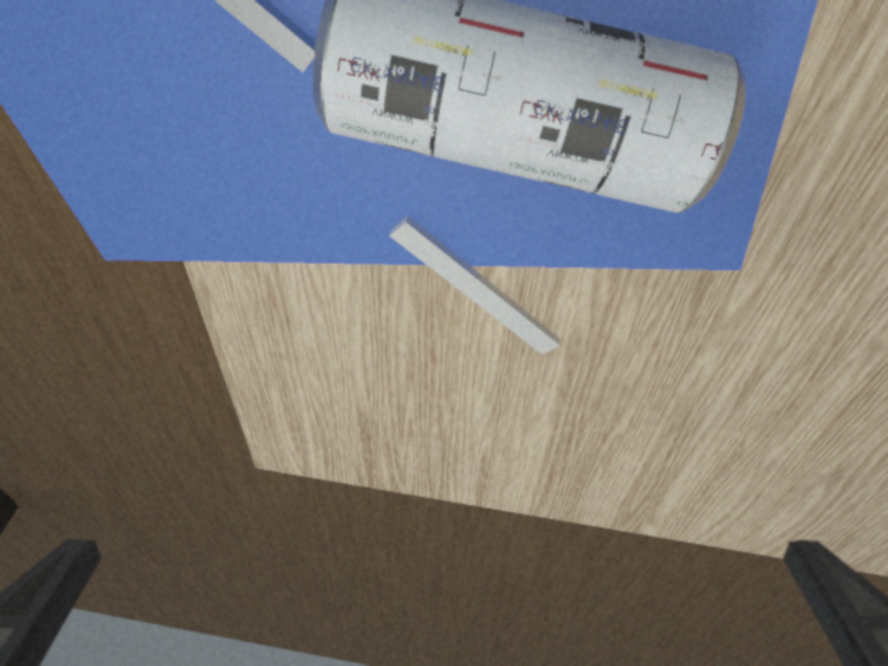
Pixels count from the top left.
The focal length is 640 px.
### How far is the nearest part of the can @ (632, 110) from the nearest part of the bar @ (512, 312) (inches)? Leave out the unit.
2.4

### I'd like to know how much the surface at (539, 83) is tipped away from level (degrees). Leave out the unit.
36

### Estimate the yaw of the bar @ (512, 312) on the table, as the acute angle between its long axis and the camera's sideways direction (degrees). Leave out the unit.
42

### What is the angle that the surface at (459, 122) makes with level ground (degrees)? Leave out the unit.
1

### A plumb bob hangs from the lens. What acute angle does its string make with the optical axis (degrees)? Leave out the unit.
49

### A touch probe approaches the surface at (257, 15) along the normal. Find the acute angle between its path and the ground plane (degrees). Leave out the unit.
89

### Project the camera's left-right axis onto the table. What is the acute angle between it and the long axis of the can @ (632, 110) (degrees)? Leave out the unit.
9

